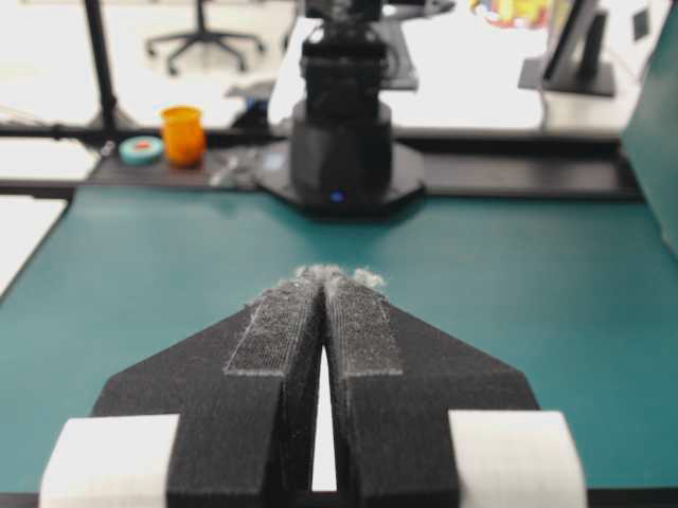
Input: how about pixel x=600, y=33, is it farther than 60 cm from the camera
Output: yes
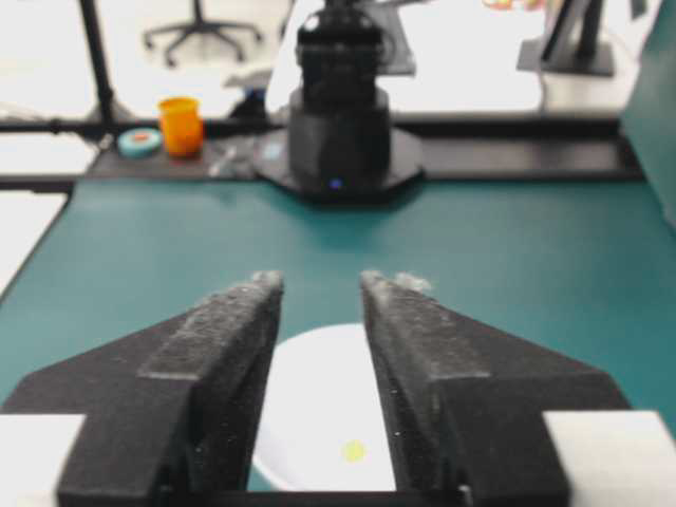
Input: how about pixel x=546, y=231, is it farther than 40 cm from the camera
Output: yes
